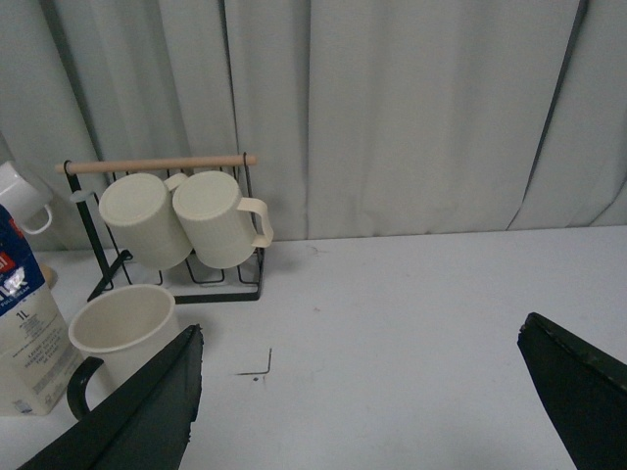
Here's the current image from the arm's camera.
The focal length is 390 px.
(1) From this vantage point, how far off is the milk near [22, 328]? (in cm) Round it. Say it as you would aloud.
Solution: Thirty-four centimetres.
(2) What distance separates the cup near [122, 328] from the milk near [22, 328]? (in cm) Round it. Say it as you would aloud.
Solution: Nine centimetres.
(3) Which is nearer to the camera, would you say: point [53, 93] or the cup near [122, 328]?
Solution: The cup near [122, 328].
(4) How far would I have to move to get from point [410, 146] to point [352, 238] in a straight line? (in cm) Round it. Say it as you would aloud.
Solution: Eighteen centimetres.
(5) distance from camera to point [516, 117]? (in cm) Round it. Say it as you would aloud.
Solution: Fifty-three centimetres.
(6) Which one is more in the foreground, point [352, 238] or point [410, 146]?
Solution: Point [410, 146].
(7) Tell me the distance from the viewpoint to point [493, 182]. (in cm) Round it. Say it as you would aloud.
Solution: Fifty-nine centimetres.
